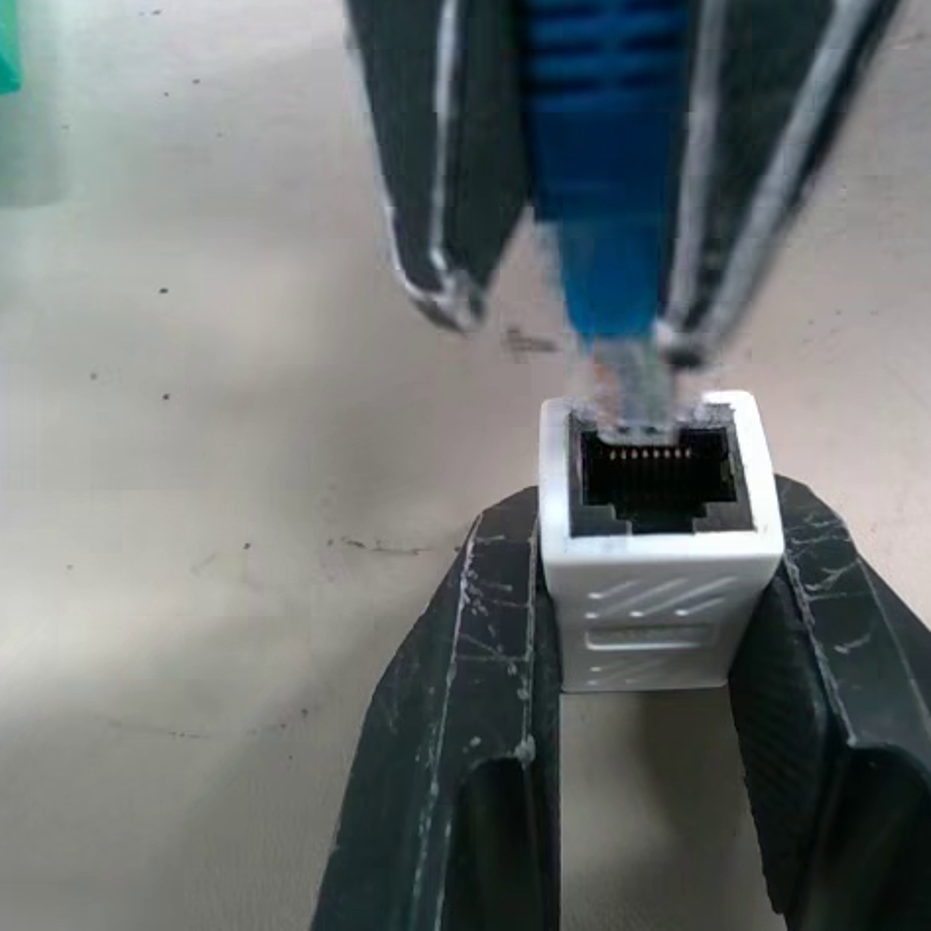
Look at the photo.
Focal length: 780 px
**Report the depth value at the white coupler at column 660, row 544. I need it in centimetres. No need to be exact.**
That's 7 cm.

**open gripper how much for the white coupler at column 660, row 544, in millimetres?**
It measures about 22 mm.

